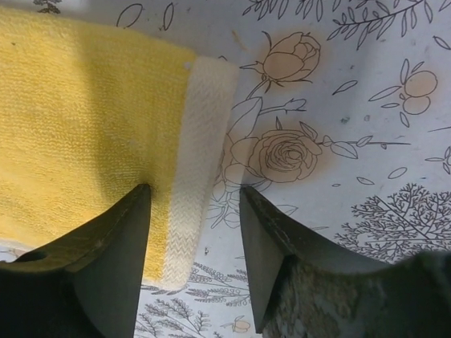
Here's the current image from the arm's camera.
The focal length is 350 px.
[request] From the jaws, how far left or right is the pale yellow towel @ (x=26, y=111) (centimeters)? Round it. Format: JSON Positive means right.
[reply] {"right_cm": -7}
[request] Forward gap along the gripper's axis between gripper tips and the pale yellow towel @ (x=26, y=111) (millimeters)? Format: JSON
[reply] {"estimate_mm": 15}
